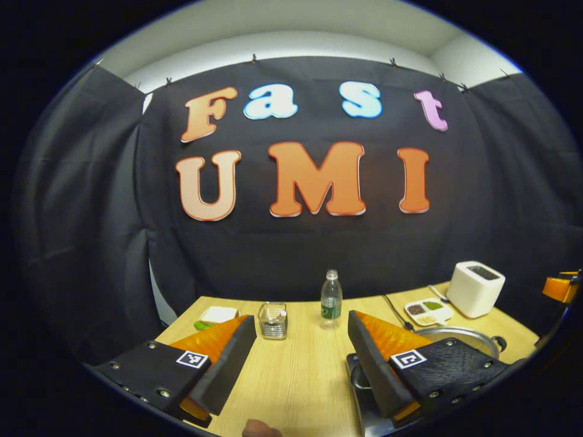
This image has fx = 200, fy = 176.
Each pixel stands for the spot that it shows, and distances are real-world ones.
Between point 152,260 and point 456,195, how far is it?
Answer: Around 1514 millimetres, point to point.
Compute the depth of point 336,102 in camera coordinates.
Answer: It's 656 millimetres away.
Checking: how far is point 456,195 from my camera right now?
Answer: 668 millimetres, roughly.
